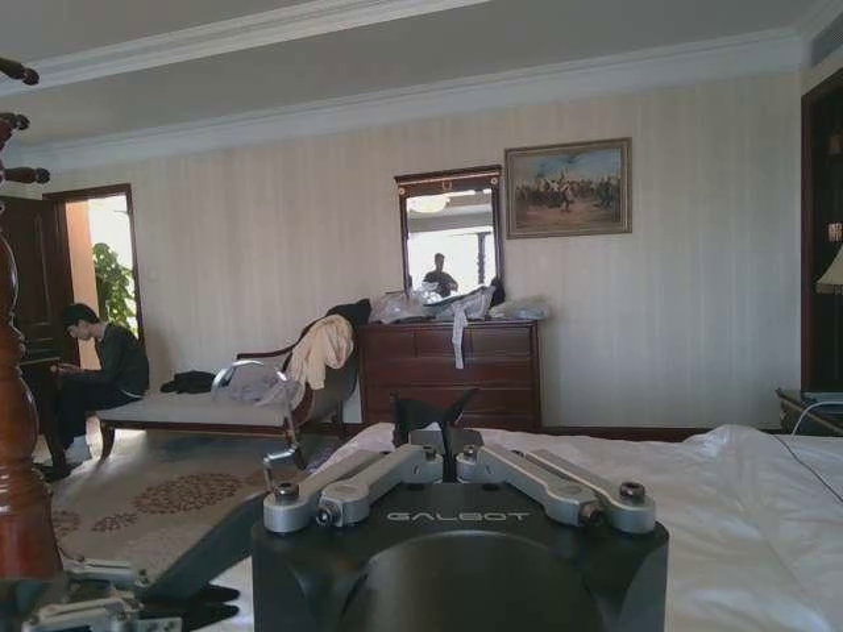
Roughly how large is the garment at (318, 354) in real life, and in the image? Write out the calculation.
Physical size ≈ 48.1 cm
Edge pixels: (297, 381), (347, 321)
Apparent size = √((347 - 297)² + (381 - 321)²) = 78 px
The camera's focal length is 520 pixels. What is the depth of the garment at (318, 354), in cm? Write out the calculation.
Distance from the camera = focal length · physical size / apparent size = 520 · 48.1 / 78 = 320.7 cm
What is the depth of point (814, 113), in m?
2.94
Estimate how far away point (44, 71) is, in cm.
321.2
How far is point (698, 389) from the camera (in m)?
3.35
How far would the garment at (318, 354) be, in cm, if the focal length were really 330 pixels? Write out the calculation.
Distance from the camera = focal length · physical size / apparent size = 330 · 48.1 / 78 = 203.5 cm
